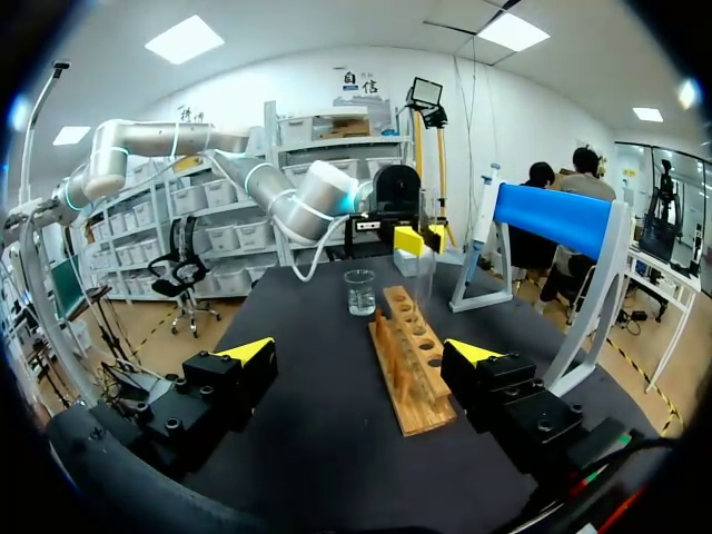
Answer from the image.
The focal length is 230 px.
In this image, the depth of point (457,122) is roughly 2141 millimeters.
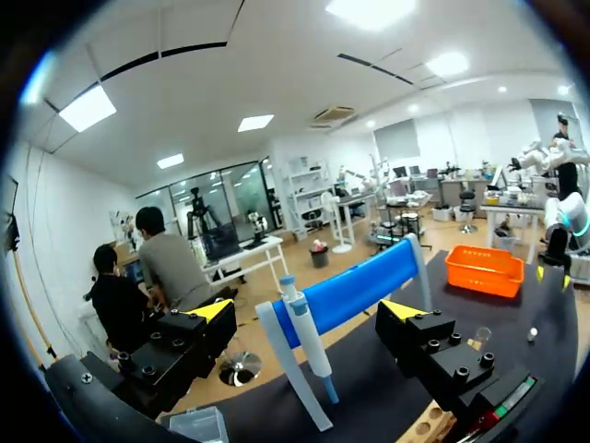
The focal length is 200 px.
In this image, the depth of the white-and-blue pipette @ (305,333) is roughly 210 millimeters.
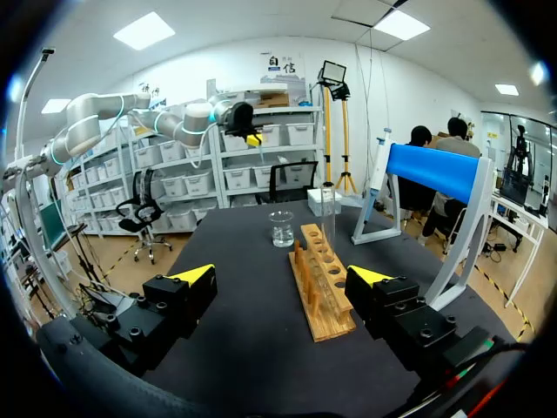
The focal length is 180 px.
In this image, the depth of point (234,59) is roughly 1857 millimeters.
